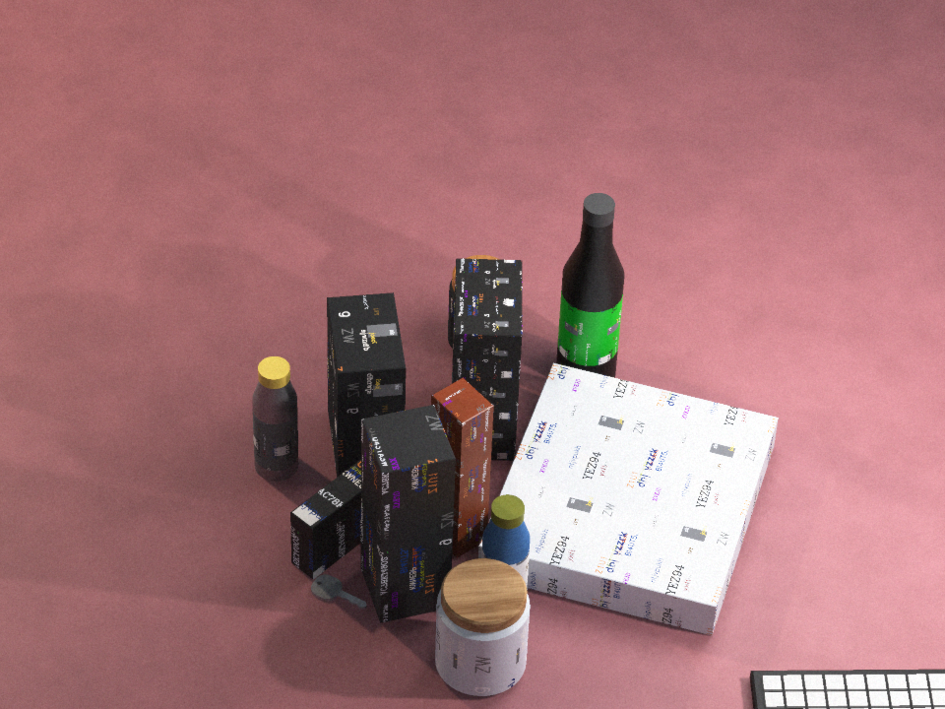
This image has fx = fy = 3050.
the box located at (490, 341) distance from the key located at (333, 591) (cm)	28
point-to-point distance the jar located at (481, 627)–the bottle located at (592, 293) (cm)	40
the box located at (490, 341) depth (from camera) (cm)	284
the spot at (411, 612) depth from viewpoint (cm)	282
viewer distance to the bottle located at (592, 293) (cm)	293
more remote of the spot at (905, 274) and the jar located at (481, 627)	spot at (905, 274)
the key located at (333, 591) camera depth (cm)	284
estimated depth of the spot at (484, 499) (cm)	284
